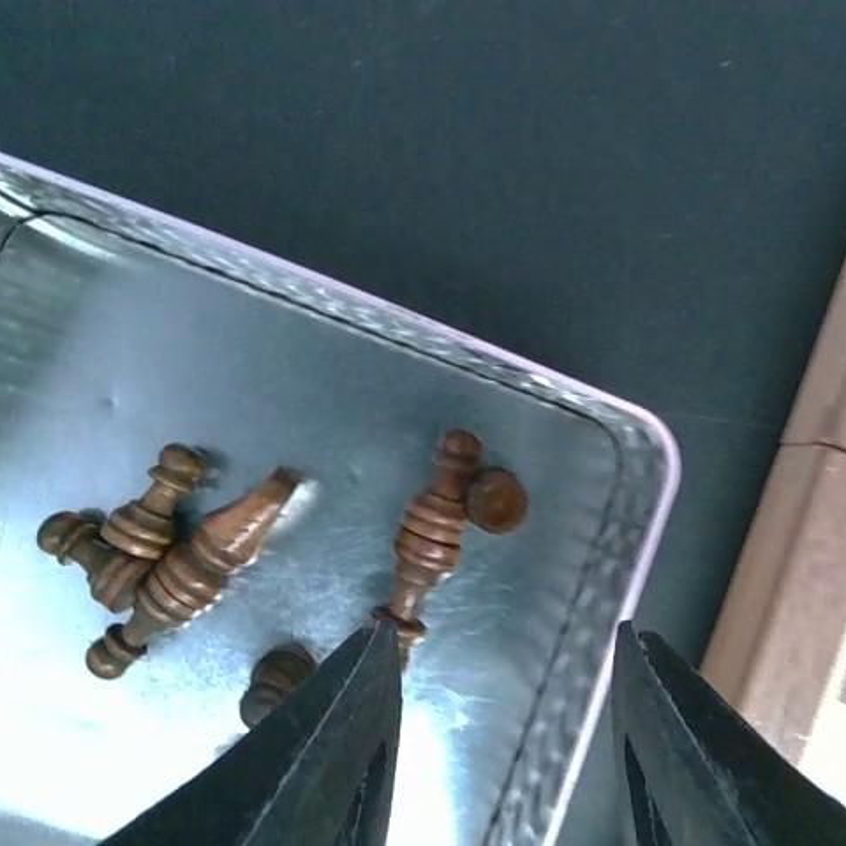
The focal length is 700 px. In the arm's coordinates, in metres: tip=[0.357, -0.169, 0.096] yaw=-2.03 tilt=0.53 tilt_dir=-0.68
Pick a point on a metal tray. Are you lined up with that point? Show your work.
Metal tray: at (108, 330)
Spot straight below the gripper: (469, 576)
Gap right in the picture ≈ -0.095 m
Gap up in the picture ≈ 0.065 m
Picture right, in the arm's axes = (cos(yaw), sin(yaw)) = (cos(-2.03), sin(-2.03)) = (-0.443, -0.896)
Picture up, in the arm's axes = (-sin(yaw), cos(yaw)) = (0.896, -0.443)
Move = gap right × picture right + gap up × picture up = -0.095 × (-0.443, -0.896) + 0.065 × (0.896, -0.443) = (0.100, 0.056) m
New position = tip + move = (0.357, -0.169) + (0.100, 0.056) = (0.457, -0.113) m
Length of the move = √(0.100² + 0.056²) = 0.115 m
Lined up (within 0.02 m)? 0.115 ≥ 0.02, so no
